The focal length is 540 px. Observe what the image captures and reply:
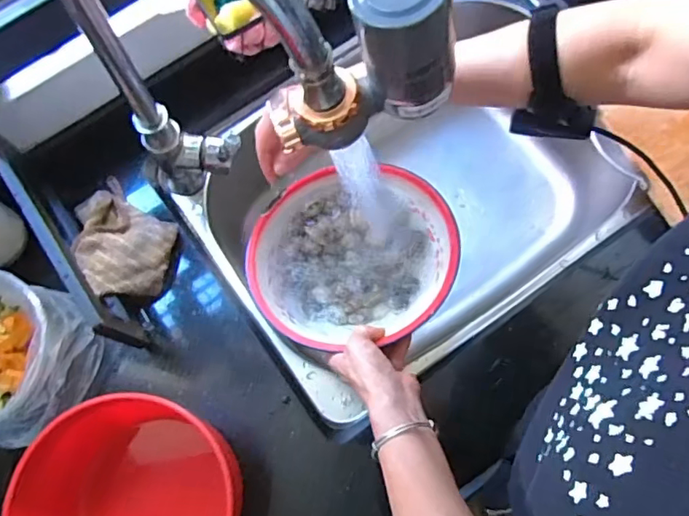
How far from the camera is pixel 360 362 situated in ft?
1.609

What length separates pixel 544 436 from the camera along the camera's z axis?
343mm

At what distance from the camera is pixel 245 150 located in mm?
781

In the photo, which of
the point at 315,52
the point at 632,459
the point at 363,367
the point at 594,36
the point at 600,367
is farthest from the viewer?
the point at 363,367

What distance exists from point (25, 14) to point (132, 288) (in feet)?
0.895

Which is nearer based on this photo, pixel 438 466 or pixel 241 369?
pixel 438 466

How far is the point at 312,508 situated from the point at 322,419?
0.324 feet

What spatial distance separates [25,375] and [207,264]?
22.2 cm

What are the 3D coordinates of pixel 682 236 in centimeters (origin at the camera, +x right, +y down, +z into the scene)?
(18.1, -1.1, 29.2)

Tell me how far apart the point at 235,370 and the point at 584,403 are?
39.9 cm

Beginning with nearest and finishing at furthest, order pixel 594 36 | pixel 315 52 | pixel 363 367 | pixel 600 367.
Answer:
pixel 600 367
pixel 315 52
pixel 594 36
pixel 363 367

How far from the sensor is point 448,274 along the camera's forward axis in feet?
1.874

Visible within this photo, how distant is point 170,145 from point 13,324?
0.254 meters

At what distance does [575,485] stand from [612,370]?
0.075 metres

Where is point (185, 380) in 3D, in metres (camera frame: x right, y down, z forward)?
(-0.183, 0.141, 0.604)

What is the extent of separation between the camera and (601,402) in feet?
0.938

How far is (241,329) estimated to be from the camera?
612 millimetres

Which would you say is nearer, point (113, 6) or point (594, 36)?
point (594, 36)

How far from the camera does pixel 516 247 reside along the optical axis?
0.853 m

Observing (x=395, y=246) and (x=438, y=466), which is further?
(x=395, y=246)

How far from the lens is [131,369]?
591 mm

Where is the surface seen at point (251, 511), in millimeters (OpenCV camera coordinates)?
(-103, 281, 574)

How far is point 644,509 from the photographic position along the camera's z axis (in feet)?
0.703
